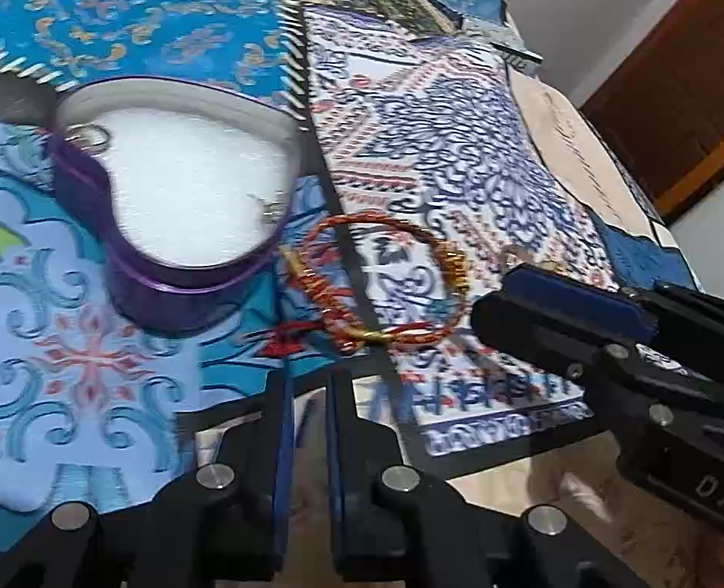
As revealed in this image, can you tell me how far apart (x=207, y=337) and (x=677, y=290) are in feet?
0.60

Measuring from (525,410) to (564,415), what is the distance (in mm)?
18

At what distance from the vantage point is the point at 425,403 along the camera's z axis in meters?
0.13

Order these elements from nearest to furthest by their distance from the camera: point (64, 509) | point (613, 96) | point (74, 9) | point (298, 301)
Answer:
point (64, 509) → point (298, 301) → point (74, 9) → point (613, 96)

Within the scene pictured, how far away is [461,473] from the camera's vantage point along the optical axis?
0.12m

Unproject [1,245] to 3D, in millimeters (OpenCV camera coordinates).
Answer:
(-122, -15, 126)

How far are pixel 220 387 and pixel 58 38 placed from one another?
194 millimetres

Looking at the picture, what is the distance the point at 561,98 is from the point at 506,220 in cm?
33.4

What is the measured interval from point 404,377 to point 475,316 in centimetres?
3.0

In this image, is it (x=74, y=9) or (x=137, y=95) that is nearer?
(x=137, y=95)

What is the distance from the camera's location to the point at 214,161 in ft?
0.56

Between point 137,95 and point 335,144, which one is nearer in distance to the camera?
point 137,95

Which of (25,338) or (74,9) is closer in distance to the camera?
(25,338)

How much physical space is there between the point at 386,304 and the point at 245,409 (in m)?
0.06

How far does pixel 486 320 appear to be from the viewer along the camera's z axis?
0.477 feet

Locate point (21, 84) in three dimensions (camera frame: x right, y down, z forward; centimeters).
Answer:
(-14.9, -9.2, 15.3)

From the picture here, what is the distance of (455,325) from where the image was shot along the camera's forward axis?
0.549 feet

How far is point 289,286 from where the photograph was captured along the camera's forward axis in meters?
0.17

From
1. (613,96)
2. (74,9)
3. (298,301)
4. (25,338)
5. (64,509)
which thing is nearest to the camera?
(64,509)

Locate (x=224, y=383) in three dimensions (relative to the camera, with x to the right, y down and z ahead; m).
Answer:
(-0.044, 0.029, 0.146)

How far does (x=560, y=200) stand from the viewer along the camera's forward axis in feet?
0.82

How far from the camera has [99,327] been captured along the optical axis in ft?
0.46

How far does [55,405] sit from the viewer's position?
11.7cm
